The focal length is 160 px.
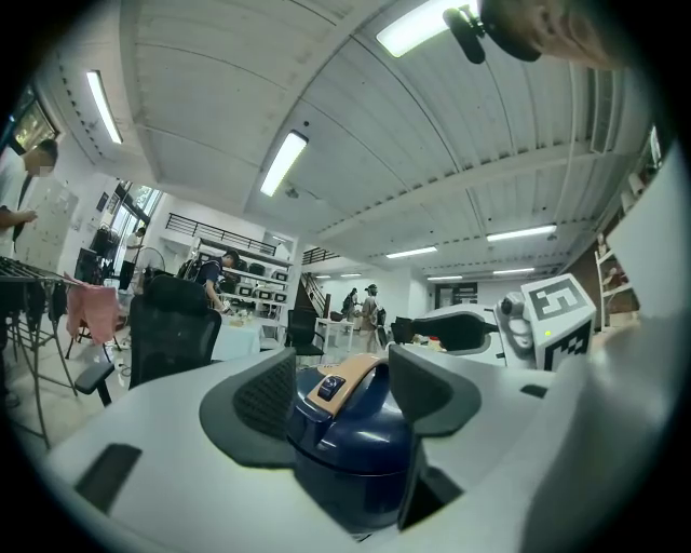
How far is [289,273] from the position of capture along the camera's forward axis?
3.34 m

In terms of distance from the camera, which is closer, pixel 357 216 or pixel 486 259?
pixel 357 216

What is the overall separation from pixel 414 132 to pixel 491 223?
91.29 inches

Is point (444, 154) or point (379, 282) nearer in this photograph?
point (444, 154)

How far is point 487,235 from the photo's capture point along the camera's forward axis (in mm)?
2208

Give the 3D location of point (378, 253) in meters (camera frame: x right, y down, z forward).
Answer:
(1.010, -0.508, 4.719)

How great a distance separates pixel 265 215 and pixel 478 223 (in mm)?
4304

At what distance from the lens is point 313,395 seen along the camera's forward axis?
0.520 feet

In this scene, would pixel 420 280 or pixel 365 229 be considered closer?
pixel 365 229

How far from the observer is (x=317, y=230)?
384.3 cm

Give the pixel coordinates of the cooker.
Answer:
(351, 455)

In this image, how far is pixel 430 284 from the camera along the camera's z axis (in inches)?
212.79

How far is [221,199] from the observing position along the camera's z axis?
2633mm

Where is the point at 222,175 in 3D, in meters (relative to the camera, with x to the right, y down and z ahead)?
(-1.910, -1.500, 2.000)

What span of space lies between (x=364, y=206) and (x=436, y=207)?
1220mm

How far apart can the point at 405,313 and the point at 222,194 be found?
17.943 feet

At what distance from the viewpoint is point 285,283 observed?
10.329 feet

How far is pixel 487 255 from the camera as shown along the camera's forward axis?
3.54 metres
